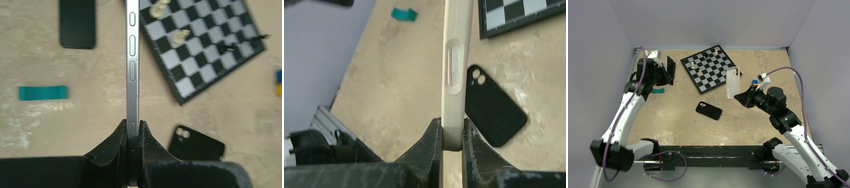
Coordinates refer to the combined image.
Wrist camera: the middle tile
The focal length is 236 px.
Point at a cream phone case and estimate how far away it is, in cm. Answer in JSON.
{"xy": [457, 43], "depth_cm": 10.8}
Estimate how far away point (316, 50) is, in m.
0.714
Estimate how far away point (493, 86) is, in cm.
40.6
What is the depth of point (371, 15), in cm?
72.9
